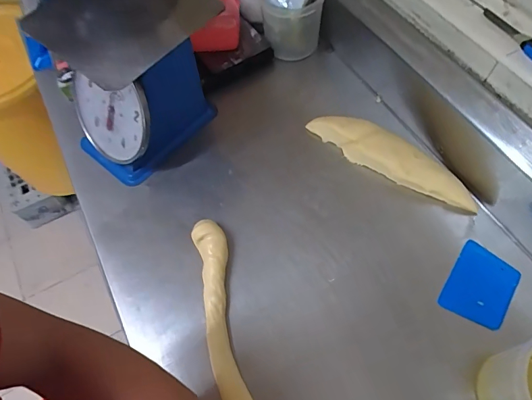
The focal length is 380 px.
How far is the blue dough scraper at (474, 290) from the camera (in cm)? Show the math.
Opposite edges: (496, 255), (464, 318)
Physical size ≈ 11.3 cm
Size in the image = sqrt((496 - 464)^2 + (318 - 255)^2) = 71 px
Depth = focal length * physical size / size in the image = 380 * 11.3 / 71 = 60.5 cm
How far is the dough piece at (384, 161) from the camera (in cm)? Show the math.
Opposite edges: (307, 122), (478, 207)
Physical size ≈ 36.0 cm
Size in the image = sqrt((478 - 307)^2 + (207 - 122)^2) = 191 px
Depth = focal length * physical size / size in the image = 380 * 36.0 / 191 = 71.6 cm
